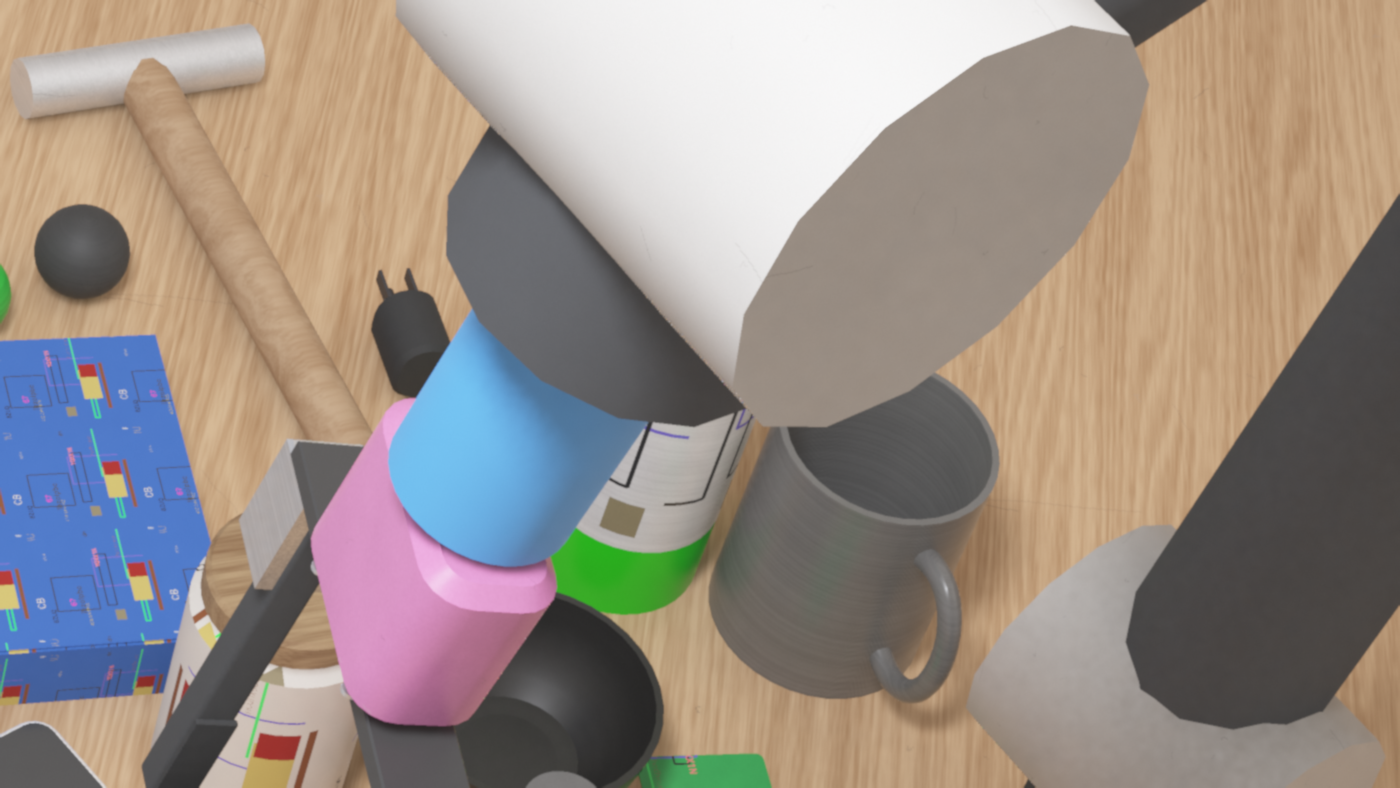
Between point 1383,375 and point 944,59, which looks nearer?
point 944,59

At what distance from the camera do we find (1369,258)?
1229 mm

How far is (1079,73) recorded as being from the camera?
0.711m

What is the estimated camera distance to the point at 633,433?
80.3 centimetres

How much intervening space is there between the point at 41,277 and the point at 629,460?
283mm

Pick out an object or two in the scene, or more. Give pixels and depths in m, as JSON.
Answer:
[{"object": "hammer", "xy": [204, 192], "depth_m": 1.633}, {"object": "mug", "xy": [848, 565], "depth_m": 1.502}]

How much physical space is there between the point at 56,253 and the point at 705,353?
0.906m

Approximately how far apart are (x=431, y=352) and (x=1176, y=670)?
0.414m

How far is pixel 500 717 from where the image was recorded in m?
1.505

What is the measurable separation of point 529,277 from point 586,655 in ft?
2.516

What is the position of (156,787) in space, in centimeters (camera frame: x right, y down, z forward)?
(-13.8, 10.0, 97.2)

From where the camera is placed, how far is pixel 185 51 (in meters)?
1.687

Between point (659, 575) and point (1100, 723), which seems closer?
point (1100, 723)

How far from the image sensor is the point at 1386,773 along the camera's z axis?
1.611 meters

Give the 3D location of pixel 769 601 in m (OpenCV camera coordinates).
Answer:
(0.028, 0.083, 1.534)

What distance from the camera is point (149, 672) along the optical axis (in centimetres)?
146.3

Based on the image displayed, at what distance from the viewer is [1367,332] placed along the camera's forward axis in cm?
122.3

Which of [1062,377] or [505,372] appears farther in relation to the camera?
[1062,377]
